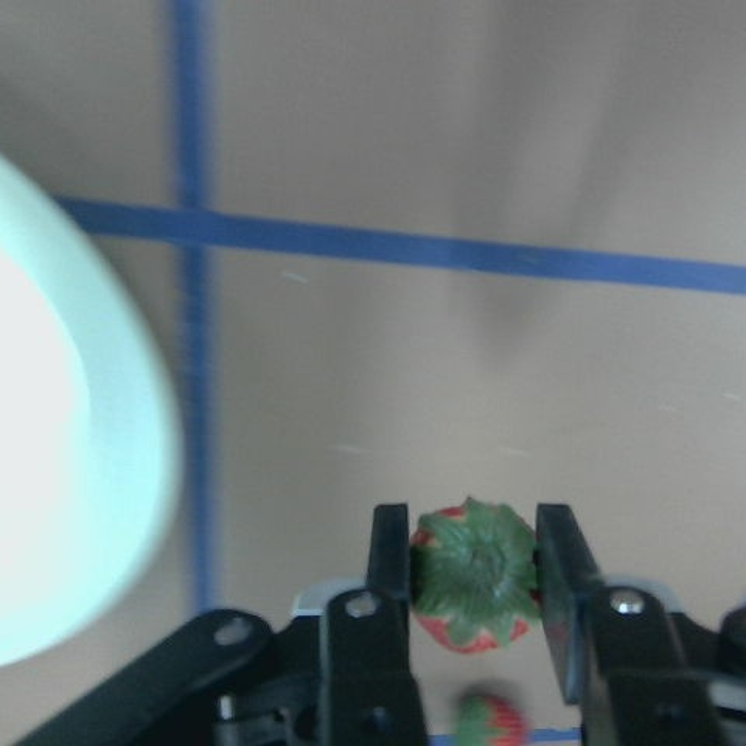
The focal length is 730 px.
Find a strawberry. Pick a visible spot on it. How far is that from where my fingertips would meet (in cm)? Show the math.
Where the fingertips would meet: pixel (475, 547), depth ~ 15.9 cm
Strawberry: pixel (474, 547), depth ~ 14.9 cm
Ahead = object depth - fingertip depth = 14.9 - 15.9 = -1.0 cm
Right of the fingertips ~ -0.1 cm
Down from the fingertips ~ -0.2 cm
Straight-line distance = sqrt(ahead**2 + right**2 + down**2) = sqrt((-1.0)**2 + (-0.1)**2 + (-0.2)**2) = 1.0 cm
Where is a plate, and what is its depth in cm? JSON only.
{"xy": [48, 449], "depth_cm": 22.1}
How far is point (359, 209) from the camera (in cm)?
21.0
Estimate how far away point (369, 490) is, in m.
0.260
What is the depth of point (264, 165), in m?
0.199
